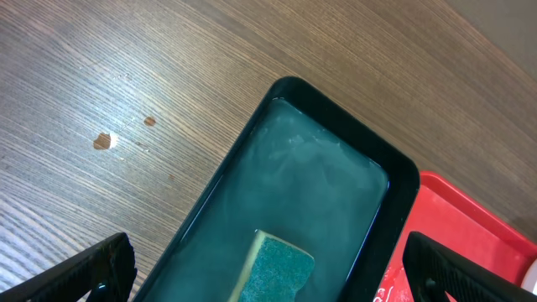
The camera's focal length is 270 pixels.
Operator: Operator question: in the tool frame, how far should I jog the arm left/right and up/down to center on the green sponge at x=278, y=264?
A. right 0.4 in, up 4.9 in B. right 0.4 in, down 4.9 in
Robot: B
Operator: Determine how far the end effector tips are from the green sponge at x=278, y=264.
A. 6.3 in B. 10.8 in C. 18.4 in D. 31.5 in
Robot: A
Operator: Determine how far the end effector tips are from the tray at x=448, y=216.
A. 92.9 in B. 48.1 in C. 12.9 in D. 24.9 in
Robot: C
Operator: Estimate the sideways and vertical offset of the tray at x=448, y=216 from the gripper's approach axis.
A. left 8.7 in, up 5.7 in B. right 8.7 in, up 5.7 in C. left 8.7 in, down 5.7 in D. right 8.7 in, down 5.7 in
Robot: D
